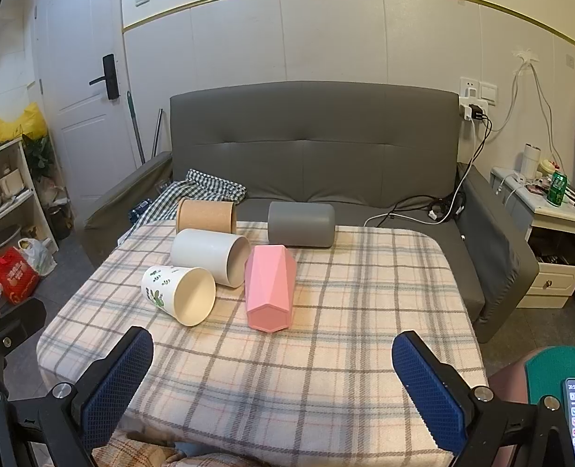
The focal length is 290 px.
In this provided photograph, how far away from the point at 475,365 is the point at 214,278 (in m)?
0.342

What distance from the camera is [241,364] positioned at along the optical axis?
0.281m

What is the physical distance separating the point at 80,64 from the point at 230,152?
116.1 cm

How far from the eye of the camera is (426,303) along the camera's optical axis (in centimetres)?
34.2

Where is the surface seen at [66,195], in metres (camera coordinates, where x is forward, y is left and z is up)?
(1.656, 1.618, 0.303)

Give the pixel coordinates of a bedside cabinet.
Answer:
[554,233]

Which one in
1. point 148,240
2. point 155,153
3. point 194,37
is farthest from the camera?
point 155,153

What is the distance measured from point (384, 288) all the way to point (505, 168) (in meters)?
1.071

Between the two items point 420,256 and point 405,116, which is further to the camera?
point 405,116

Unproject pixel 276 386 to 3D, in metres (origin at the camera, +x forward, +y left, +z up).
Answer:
(0.258, 0.010, -0.151)

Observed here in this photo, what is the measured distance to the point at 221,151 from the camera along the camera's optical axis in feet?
3.622

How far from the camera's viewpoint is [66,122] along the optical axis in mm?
1338

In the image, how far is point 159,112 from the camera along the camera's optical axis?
3.946ft

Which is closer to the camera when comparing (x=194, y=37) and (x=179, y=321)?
(x=179, y=321)

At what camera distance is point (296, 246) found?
47.1 centimetres

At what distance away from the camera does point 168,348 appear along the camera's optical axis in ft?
0.977

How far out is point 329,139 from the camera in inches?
39.10

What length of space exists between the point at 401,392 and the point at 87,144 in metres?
1.905
